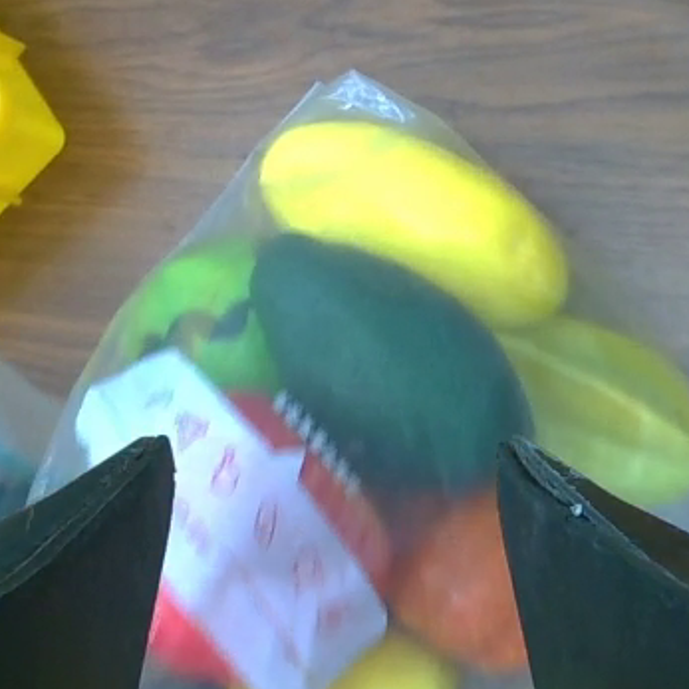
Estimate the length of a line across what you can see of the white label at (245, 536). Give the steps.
Real span ~ 10.3 cm
Edges: (139, 363), (332, 677)
Apparent span = sqrt((332 - 139)**2 + (677 - 363)**2) = 369 px
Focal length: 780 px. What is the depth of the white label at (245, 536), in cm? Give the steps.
Distance = focal length * real span / apparent span = 780 * 10.3 / 369 = 21.8 cm
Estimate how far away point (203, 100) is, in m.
0.352
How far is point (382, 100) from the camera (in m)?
0.291
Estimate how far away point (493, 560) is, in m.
0.240
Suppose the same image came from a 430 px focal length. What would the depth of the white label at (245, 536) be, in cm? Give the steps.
Distance = focal length * real span / apparent span = 430 * 10.3 / 369 = 12.0 cm
